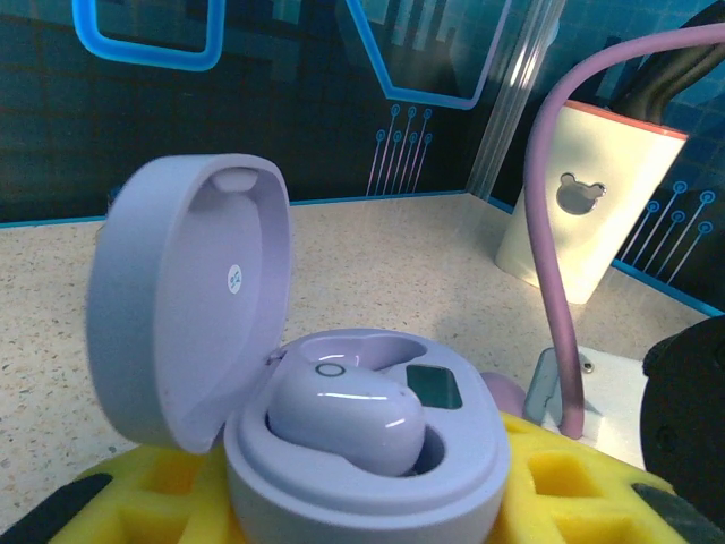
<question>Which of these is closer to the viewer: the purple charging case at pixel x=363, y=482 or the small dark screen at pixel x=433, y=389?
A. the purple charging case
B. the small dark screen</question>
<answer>A</answer>
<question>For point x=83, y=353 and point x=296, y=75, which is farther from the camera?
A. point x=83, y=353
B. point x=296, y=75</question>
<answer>B</answer>
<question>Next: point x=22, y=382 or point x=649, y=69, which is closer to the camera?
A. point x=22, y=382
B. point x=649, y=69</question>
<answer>A</answer>
